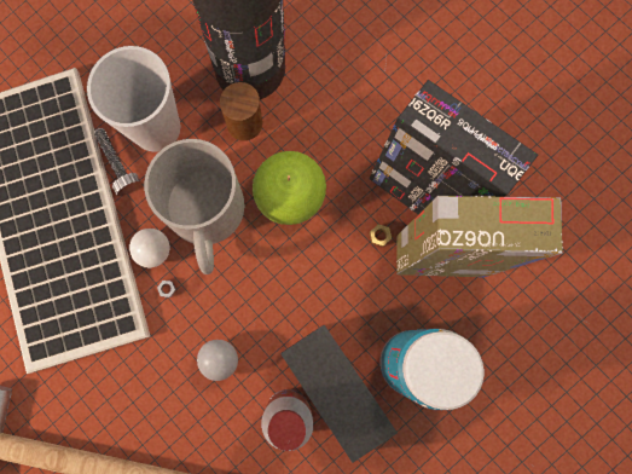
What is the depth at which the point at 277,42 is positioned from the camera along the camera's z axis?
0.554 metres

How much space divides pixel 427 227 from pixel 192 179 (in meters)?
0.261

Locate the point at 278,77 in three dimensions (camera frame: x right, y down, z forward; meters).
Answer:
(-0.040, -0.164, 0.626)

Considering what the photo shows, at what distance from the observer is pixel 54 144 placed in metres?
0.611

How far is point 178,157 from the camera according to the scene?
1.861ft

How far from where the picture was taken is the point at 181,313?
0.605 meters

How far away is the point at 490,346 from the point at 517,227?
201mm

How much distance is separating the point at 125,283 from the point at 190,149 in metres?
0.155

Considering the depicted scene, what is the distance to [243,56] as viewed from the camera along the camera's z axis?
0.539m

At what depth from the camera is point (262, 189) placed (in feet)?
1.869

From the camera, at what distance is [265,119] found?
641 mm

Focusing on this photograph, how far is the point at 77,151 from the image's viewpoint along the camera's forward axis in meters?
0.611

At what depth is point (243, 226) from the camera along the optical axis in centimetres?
62.2

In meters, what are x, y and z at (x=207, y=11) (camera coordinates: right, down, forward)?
(-0.086, -0.178, 0.475)

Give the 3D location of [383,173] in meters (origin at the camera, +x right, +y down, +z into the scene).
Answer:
(0.063, -0.060, 0.588)
